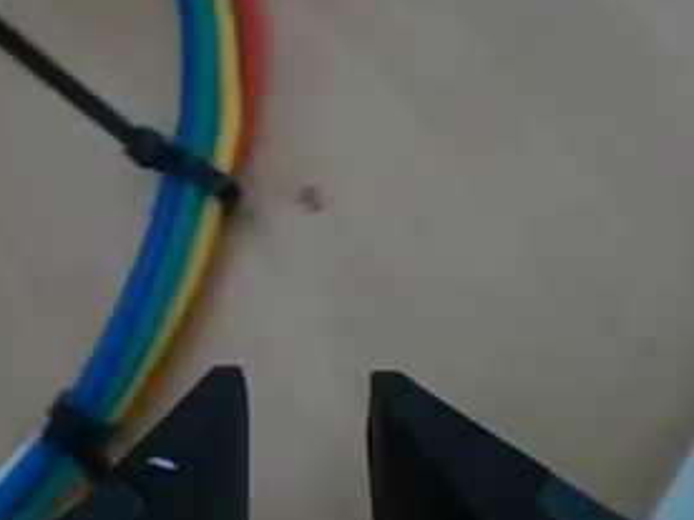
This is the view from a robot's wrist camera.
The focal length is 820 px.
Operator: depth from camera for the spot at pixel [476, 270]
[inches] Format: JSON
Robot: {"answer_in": 6.4}
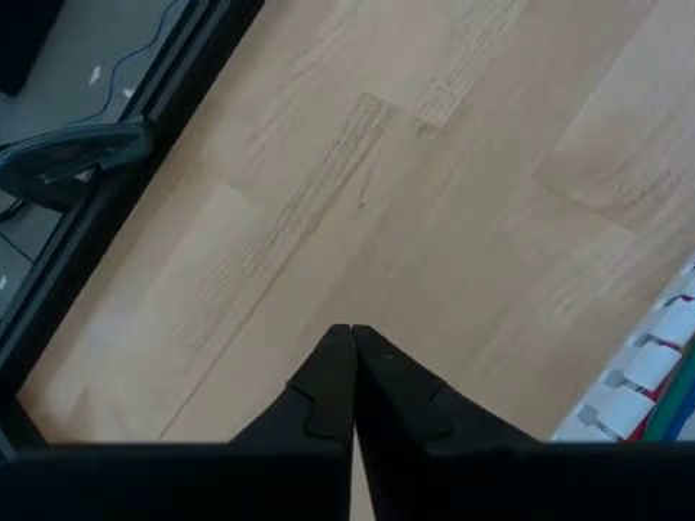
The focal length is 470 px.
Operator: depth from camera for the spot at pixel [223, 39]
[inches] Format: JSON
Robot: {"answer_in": 9.7}
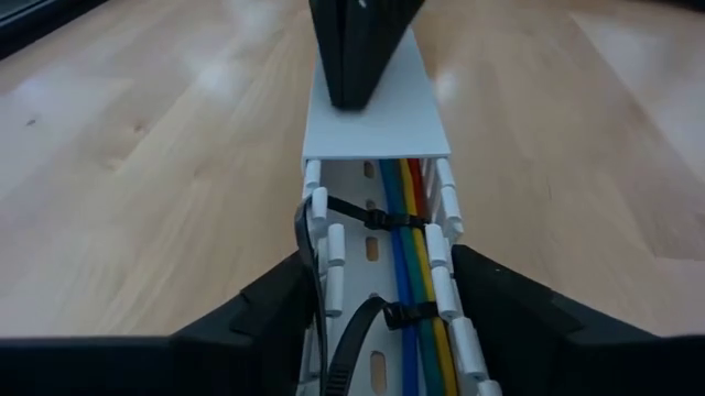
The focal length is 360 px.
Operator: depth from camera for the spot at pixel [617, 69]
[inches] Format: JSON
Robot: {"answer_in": 9.9}
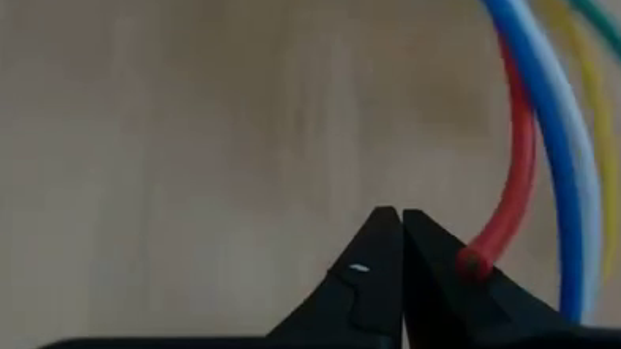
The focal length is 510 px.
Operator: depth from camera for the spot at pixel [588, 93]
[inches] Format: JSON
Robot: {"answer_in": 6.4}
